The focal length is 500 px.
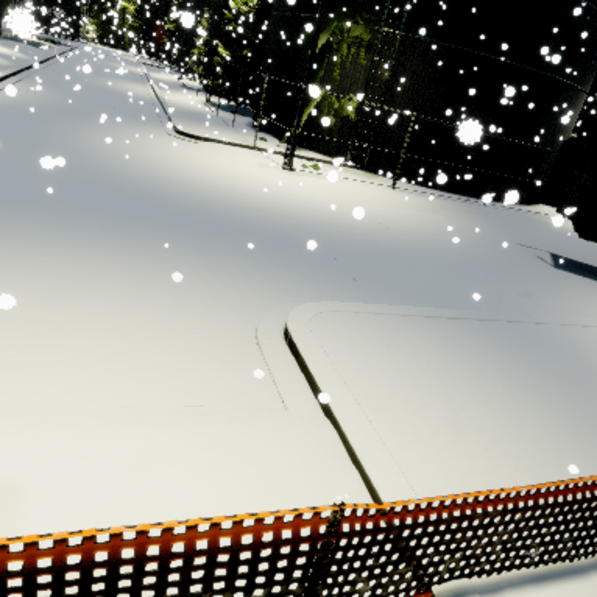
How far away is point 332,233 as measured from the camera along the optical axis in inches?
517

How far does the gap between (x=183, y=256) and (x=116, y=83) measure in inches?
1257

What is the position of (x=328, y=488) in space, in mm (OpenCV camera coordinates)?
(286, 1779, 4669)

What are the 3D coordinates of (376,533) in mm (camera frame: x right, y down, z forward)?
(486, 1452, 3068)

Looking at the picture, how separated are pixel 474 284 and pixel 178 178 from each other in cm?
887

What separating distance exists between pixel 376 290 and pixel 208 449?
597 centimetres

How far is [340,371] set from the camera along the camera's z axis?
6.34 meters

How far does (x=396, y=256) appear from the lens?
12505 millimetres

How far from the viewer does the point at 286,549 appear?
3.98 m

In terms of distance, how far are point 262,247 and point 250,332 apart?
13.0 feet

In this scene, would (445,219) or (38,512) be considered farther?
(445,219)

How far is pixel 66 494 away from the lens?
4.03 m

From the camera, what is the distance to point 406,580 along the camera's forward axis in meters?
3.45

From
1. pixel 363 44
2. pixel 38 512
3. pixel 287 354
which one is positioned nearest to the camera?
pixel 38 512

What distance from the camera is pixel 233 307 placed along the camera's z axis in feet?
25.9

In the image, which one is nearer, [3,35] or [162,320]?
[162,320]

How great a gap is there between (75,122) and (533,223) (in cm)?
1944

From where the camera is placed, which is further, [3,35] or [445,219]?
[3,35]

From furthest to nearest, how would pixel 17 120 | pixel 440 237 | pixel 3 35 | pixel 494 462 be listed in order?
pixel 3 35 > pixel 17 120 > pixel 440 237 > pixel 494 462

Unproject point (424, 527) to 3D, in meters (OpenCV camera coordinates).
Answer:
(0.82, 1.48, 3.21)

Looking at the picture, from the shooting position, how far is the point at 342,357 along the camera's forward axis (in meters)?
6.66

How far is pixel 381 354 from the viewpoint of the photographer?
22.9 ft

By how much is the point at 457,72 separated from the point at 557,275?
459 inches
